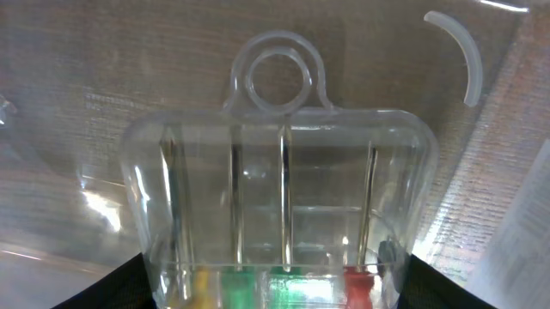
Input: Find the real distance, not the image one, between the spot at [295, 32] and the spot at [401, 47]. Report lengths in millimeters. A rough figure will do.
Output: roughly 40 mm
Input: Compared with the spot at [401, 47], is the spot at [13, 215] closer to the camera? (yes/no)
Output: no
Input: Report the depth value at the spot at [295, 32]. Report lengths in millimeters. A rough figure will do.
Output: roughly 106 mm
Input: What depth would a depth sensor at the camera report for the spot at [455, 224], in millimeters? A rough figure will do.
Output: roughly 124 mm
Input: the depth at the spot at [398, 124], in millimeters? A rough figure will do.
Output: roughly 114 mm
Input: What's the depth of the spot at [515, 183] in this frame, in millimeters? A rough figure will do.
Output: roughly 116 mm
